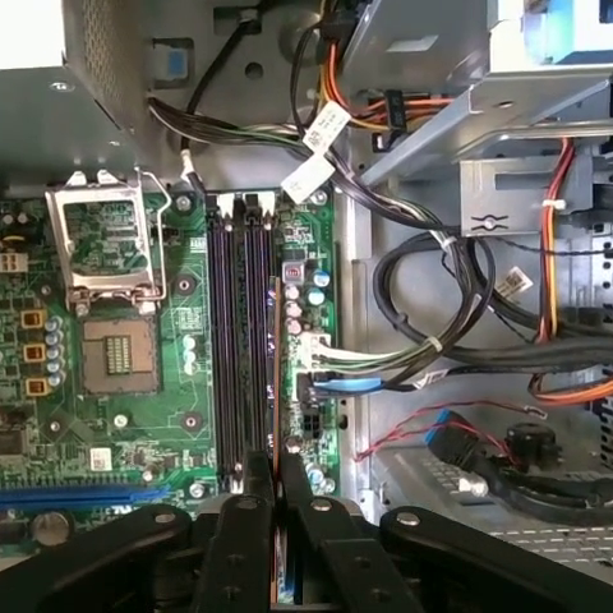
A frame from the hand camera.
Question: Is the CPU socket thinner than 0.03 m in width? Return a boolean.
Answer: False

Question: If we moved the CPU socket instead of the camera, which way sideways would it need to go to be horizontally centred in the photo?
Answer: Right.

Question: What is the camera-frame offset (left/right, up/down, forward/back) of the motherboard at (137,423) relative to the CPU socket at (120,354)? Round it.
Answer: 0.01 m to the right / 0.04 m down / 0.00 m forward.

